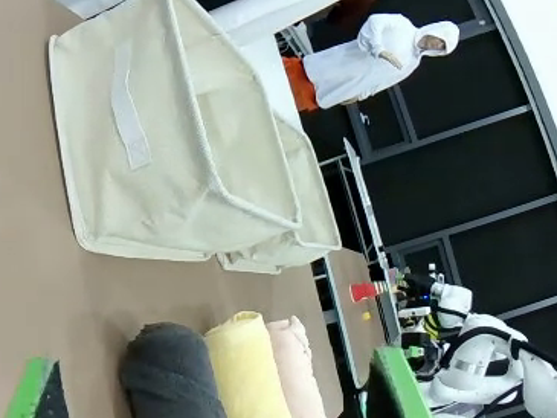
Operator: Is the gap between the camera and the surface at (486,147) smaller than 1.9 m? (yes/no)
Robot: no
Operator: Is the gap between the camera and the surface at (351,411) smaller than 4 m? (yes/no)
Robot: yes
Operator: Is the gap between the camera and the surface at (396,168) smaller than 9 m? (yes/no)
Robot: yes
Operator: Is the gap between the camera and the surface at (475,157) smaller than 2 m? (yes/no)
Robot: no
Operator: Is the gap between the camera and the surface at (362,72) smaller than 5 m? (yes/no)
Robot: yes
